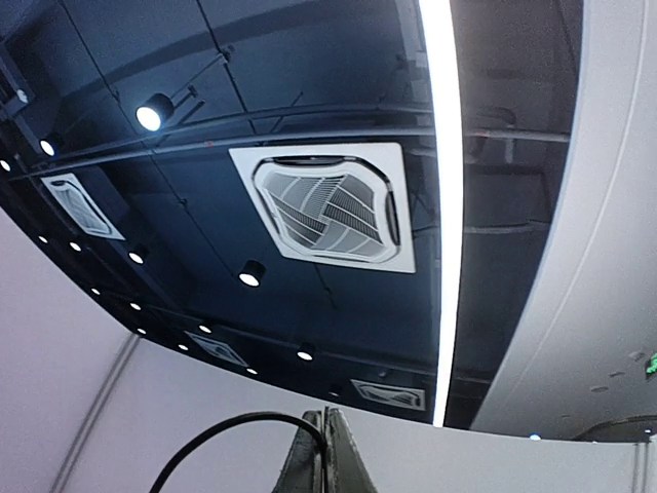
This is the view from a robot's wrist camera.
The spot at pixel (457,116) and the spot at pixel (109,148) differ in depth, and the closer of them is the spot at pixel (457,116).
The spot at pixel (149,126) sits 1.76m from the camera.
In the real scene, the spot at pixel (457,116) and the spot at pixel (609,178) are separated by 0.82m, point to point.
